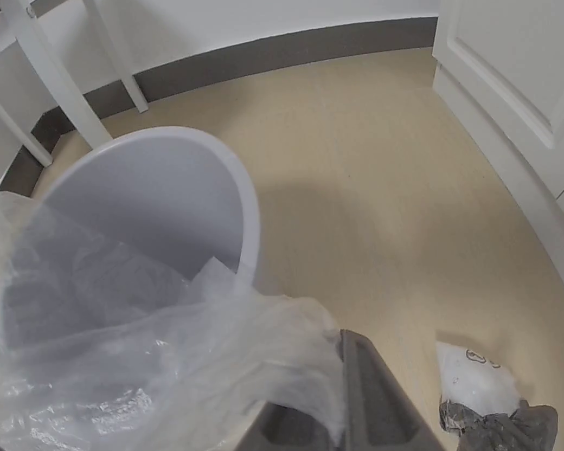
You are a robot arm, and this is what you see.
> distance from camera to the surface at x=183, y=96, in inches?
27.8
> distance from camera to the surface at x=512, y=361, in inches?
10.4
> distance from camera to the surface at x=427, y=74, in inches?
22.5
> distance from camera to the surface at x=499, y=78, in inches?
12.0
